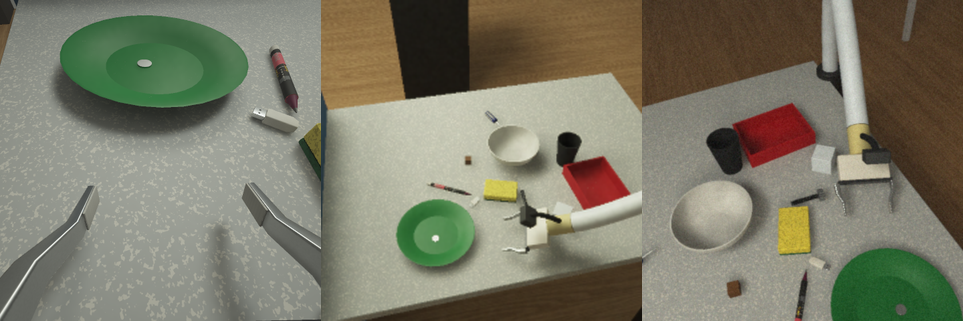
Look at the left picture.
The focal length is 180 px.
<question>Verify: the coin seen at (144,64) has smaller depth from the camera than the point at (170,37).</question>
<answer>yes</answer>
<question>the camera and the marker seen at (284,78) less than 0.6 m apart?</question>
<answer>yes</answer>
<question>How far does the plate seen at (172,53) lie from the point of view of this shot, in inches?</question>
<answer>10.0 in</answer>
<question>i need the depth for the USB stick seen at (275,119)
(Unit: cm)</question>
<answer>18.1 cm</answer>
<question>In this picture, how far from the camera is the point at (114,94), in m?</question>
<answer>0.174 m</answer>
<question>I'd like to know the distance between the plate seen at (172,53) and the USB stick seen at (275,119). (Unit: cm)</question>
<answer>16.2 cm</answer>
